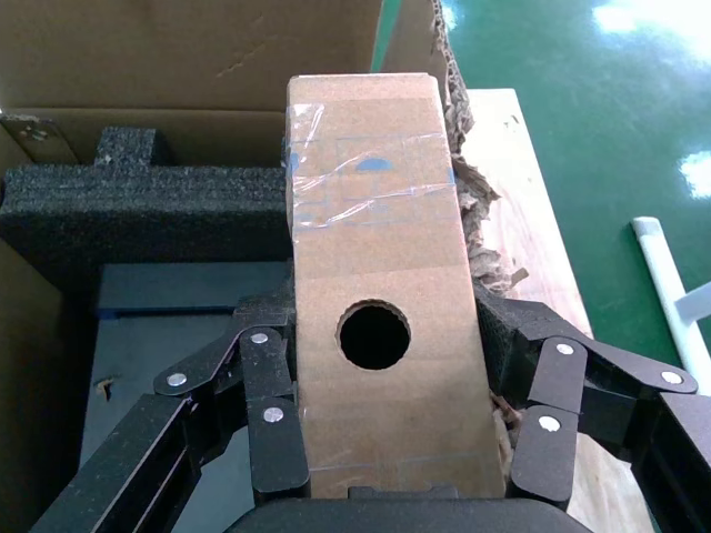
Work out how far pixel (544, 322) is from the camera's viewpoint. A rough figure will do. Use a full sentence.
From where the picture was taken, pixel (544, 322) is about 5 inches away.

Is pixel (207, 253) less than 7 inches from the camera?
nope

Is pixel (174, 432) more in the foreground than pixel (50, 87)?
yep

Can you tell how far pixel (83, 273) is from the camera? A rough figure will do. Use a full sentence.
Pixel (83, 273) lies at roughly 16 inches from the camera.

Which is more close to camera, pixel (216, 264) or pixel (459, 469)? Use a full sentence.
Looking at pixel (216, 264) and pixel (459, 469), the camera sits closer to pixel (459, 469).

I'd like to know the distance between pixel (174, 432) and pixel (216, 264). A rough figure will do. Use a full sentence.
As the crow flies, pixel (174, 432) to pixel (216, 264) is 13 inches.

